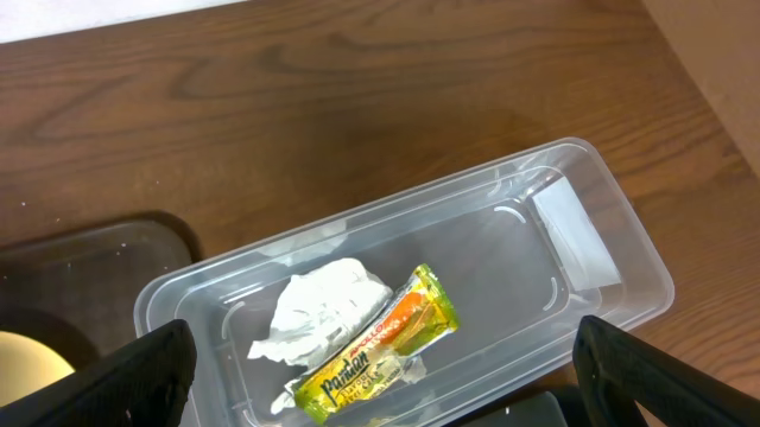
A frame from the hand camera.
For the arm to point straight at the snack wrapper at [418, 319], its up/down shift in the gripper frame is 5in down.
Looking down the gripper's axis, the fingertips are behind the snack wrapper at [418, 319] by 6in.
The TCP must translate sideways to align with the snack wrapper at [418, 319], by 1in to the right.
